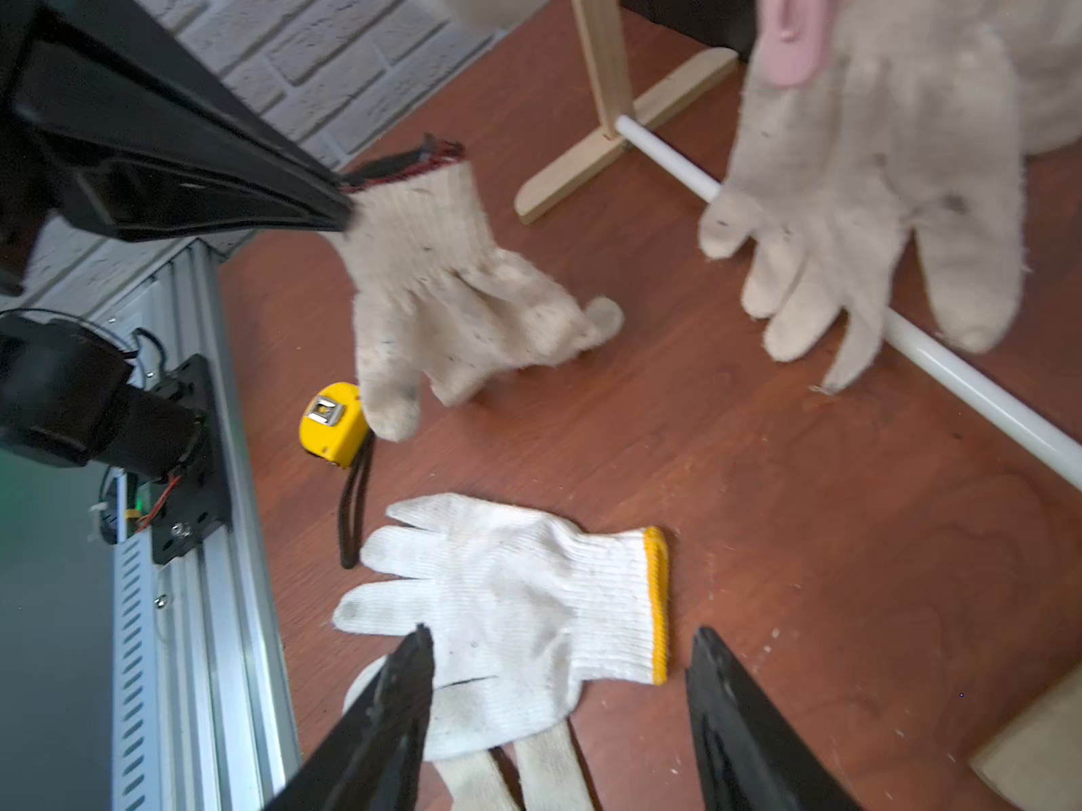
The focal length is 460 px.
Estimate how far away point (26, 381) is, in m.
0.312
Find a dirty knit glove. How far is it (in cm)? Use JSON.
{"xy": [460, 313], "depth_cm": 23.4}
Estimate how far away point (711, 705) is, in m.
0.080
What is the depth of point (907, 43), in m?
0.142
